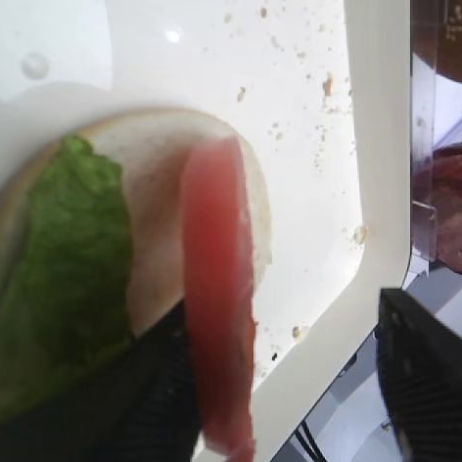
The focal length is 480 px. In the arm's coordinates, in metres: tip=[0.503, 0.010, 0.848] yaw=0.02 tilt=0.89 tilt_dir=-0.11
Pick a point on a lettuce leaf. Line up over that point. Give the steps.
Lettuce leaf: at (60, 327)
Going straight down, the gripper lands at: (185, 262)
Error right in the picture ≈ -0.041 m
Error up in the picture ≈ 0.005 m (measured in the arm's xy plane; from this camera angle, the point appears below the landing spot)
Picture right, in the arm's axes = (cos(yaw), sin(yaw)) = (cos(0.02), sin(0.02)) = (1.000, 0.020)
Picture up, in the arm's axes = (-sin(yaw), cos(yaw)) = (-0.020, 1.000)
Move = error right × picture right + error up × picture up = -0.041 × (1.000, 0.020) + 0.005 × (-0.020, 1.000) = (-0.041, 0.004) m
New position = tip + move = (0.503, 0.010) + (-0.041, 0.004) = (0.462, 0.014) m
Length of the move = √((-0.041)² + 0.004²) = 0.041 m
Lined up before moving (within 0.02 m)? 0.041 ≥ 0.02, so no
